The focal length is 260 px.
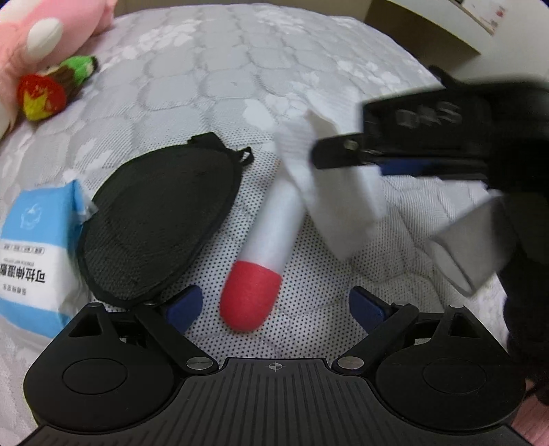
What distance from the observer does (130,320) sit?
0.265 ft

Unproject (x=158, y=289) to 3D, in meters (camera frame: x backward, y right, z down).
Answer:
(-0.126, -0.064, 0.033)

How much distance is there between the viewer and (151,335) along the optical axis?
7.1 centimetres

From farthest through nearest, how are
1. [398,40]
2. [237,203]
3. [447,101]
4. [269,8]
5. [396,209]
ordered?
[398,40], [269,8], [396,209], [237,203], [447,101]

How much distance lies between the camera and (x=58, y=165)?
16.6 centimetres

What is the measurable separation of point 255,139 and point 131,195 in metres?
0.118

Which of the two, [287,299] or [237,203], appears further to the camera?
[237,203]

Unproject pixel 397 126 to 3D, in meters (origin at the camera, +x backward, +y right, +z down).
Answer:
(-0.076, 0.042, -0.035)

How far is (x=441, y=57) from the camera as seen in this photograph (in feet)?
3.395

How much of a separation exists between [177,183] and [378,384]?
0.513 ft

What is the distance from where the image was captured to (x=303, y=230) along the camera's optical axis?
0.609 ft

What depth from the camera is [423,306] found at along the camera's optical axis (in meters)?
0.174

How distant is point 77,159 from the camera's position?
0.173 meters

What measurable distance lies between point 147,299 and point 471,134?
0.530ft

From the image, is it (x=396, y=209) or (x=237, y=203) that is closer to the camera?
(x=237, y=203)

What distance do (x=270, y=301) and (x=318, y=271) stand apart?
0.160 ft

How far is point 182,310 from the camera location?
11.3cm

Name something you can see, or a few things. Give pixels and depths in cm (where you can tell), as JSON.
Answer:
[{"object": "rocket", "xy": [264, 247], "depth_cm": 14.4}, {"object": "blue packet", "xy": [34, 247]}]
